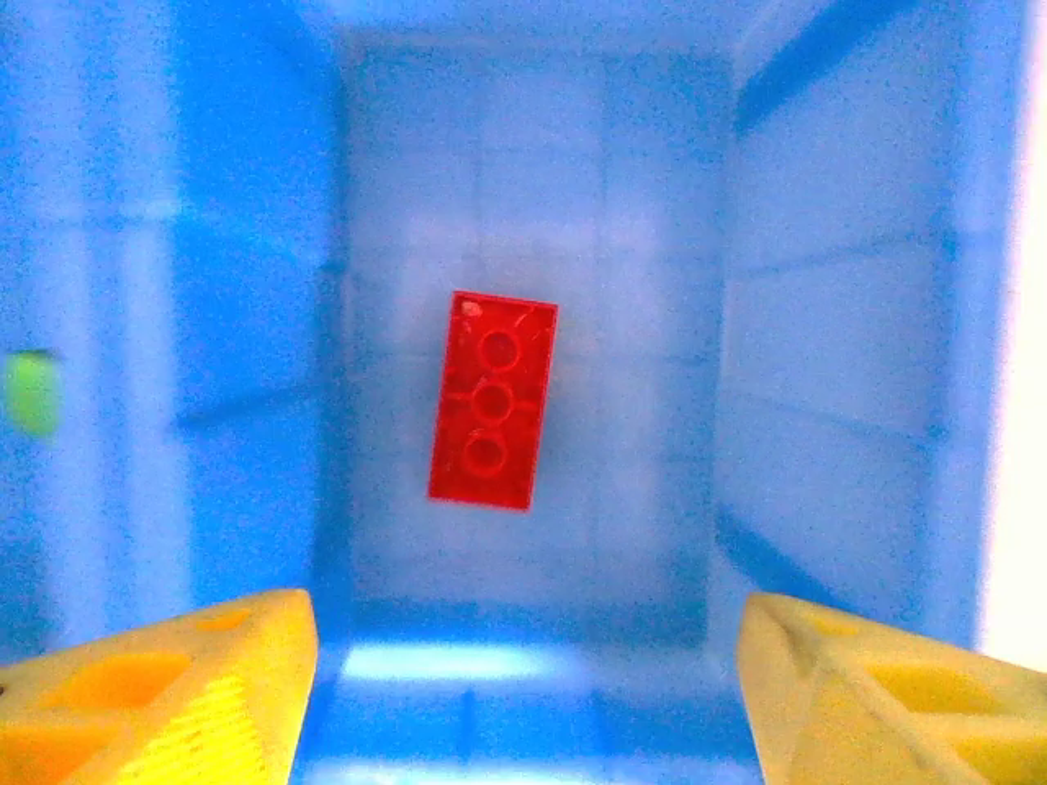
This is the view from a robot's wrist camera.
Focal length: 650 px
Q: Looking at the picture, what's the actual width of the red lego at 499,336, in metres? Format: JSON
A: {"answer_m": 0.031}
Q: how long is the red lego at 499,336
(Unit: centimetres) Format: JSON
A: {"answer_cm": 6.3}
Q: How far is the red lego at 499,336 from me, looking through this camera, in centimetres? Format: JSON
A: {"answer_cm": 19.4}
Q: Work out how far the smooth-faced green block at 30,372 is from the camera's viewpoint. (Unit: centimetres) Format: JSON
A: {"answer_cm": 20.4}
